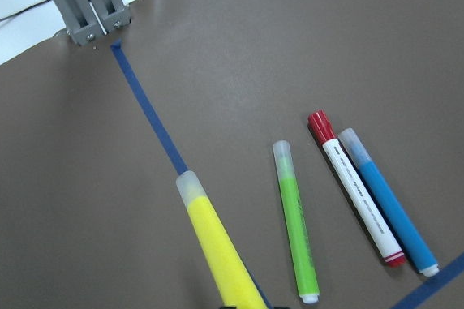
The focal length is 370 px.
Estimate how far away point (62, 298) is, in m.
0.306
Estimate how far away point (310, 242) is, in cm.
31.5
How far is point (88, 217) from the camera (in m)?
0.336
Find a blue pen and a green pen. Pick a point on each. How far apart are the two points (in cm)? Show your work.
Blue pen: at (418, 250), depth ~ 29.6 cm
Green pen: at (293, 211), depth ~ 31.8 cm
Gap in the image plane ~ 9.9 cm
Depth gap = 31.8 - 29.6 = 2.2 cm
Distance = sqrt(gap in the image plane**2 + depth gap**2) = sqrt(9.9**2 + 2.2**2) = 10.1 cm
